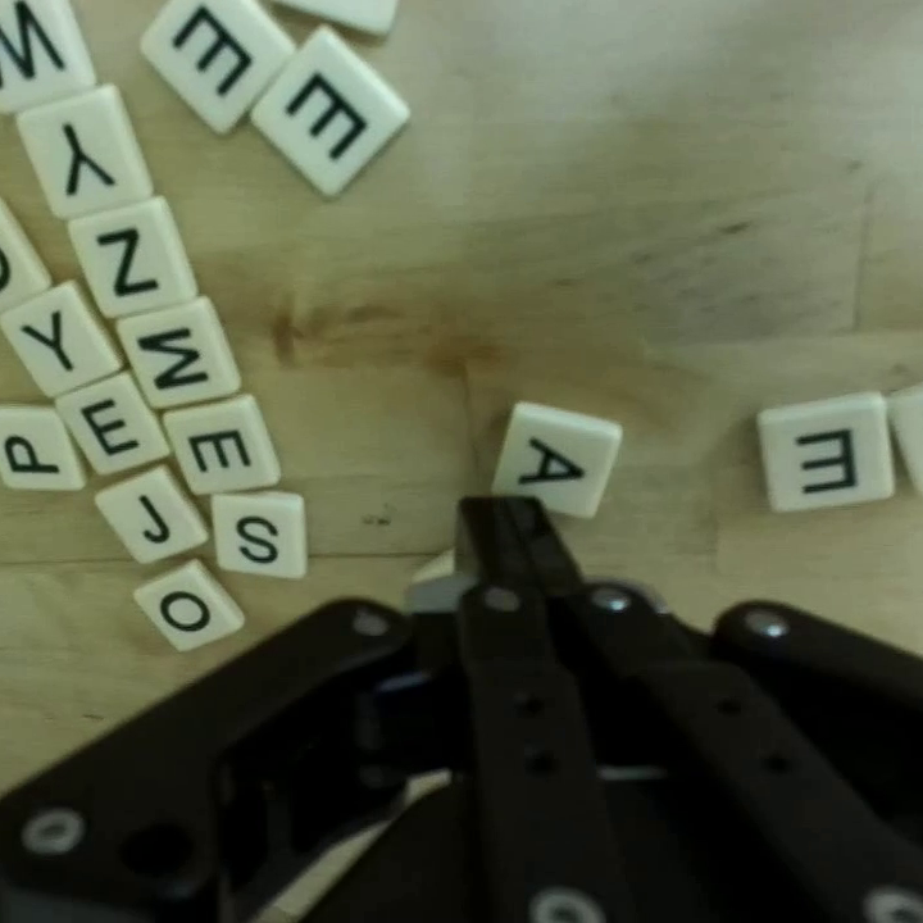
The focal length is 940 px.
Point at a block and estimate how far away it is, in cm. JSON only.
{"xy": [559, 459], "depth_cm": 16.9}
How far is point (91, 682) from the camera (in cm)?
23.1
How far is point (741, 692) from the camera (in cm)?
9.9
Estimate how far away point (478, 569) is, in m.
0.143
